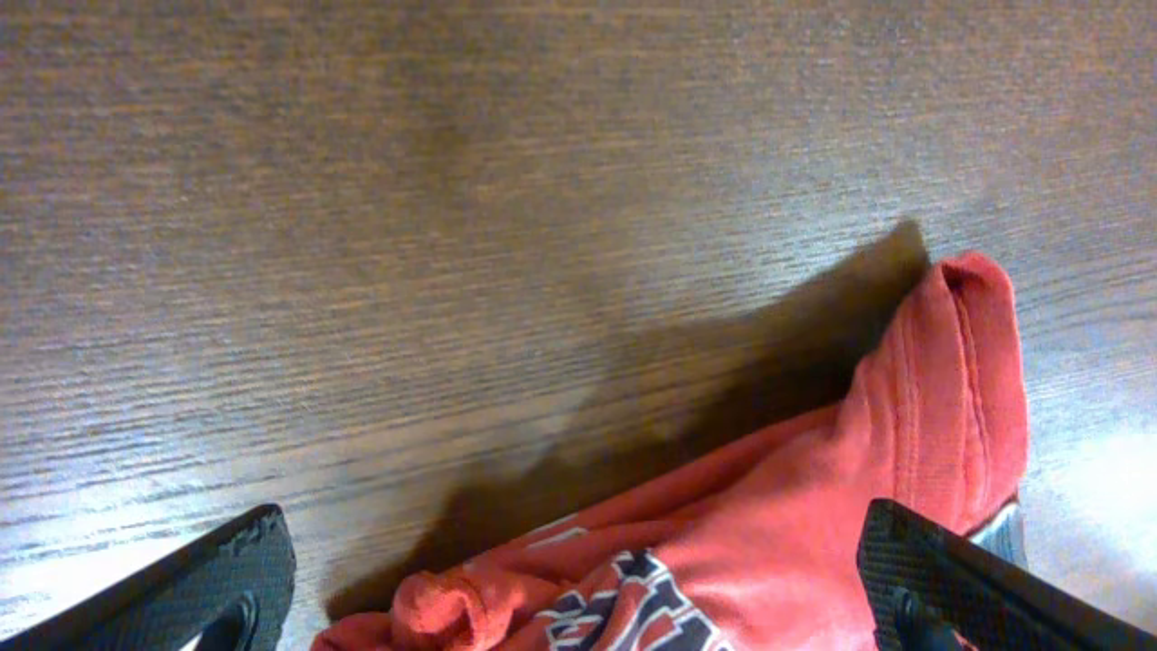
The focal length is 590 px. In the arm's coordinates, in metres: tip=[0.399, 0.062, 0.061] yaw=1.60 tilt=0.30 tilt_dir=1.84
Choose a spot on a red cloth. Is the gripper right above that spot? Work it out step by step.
Red cloth: pixel (705, 563)
Spot straight below the gripper: (500, 354)
Error right in the image: about 0.052 m
Error up in the image: about -0.061 m
Image right, in the arm's axes = (cos(yaw), sin(yaw)) = (cos(1.60), sin(1.60)) = (-0.029, 1.000)
Image up, in the arm's axes = (-sin(yaw), cos(yaw)) = (-1.000, -0.029)
Move = error right * image right + error up * image up = 0.052 * (-0.029, 1.000) + (-0.061) * (-1.000, -0.029) = (0.059, 0.054) m
Goal = tip + move = (0.399, 0.062) + (0.059, 0.054) = (0.458, 0.116) m
Length of the move = sqrt(0.059^2 + 0.054^2) = 0.080 m
Lined up (within 0.02 m)? 0.080 >= 0.02, so no
